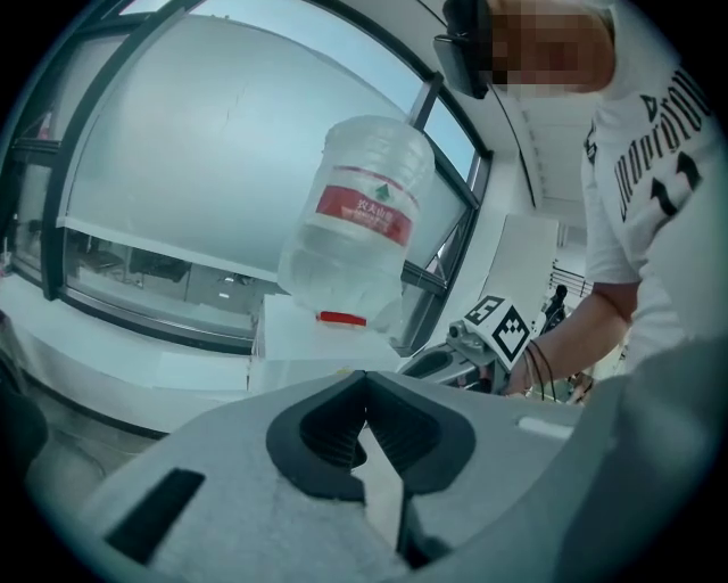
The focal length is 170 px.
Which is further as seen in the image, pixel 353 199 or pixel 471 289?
pixel 471 289

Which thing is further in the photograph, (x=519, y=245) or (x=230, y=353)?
(x=519, y=245)

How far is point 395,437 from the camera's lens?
0.071 meters

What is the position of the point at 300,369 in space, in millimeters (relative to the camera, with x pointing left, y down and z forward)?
(101, 131, 253)

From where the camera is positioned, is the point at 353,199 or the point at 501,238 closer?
the point at 353,199

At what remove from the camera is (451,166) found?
1001 mm

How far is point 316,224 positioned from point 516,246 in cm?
145.4

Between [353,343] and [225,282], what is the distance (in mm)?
823

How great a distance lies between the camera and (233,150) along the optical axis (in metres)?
0.505

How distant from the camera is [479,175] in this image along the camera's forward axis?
1307 millimetres

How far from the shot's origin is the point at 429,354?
0.238 metres

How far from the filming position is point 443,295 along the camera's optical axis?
1424mm

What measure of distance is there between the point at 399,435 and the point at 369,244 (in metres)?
0.276

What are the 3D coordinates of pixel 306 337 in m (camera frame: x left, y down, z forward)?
(0.106, 0.092, 0.304)

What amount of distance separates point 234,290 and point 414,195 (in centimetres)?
95.8

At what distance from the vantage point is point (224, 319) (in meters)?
0.814

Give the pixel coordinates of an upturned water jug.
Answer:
(358,218)

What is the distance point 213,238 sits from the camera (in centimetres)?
59.2
